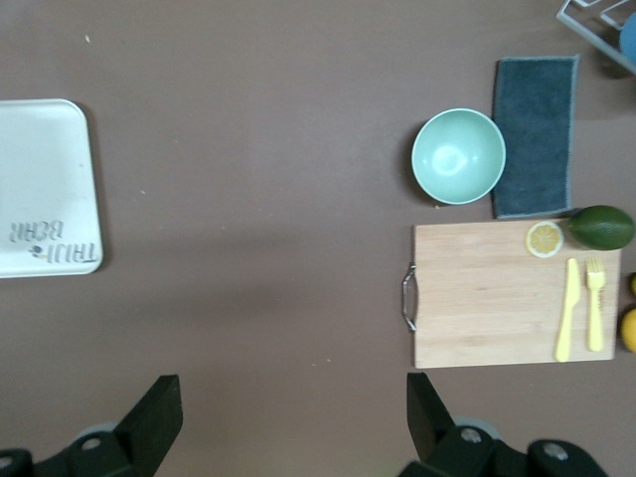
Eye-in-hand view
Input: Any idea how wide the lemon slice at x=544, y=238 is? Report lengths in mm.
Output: About 58 mm, judging by the image.
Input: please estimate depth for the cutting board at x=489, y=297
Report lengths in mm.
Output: Roughly 615 mm from the viewpoint.
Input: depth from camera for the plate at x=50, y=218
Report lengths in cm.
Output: Its depth is about 59.4 cm.
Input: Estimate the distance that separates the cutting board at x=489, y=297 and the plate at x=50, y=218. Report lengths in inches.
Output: About 27.7 in apart.
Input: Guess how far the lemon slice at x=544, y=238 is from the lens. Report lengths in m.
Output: It's roughly 0.599 m from the lens.
